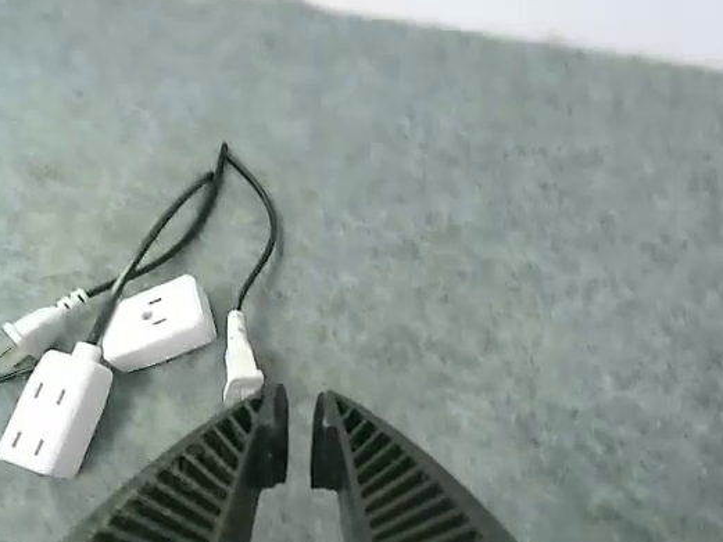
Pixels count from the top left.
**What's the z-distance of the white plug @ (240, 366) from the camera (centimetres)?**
approximately 26.9 cm

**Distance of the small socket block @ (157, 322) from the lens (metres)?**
approximately 0.286 m

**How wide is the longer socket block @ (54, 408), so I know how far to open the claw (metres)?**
approximately 0.033 m

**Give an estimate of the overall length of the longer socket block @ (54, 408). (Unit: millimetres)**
approximately 58 mm

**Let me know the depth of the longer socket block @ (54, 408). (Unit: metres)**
approximately 0.262 m

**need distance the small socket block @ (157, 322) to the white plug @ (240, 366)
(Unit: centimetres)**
approximately 4.8 cm

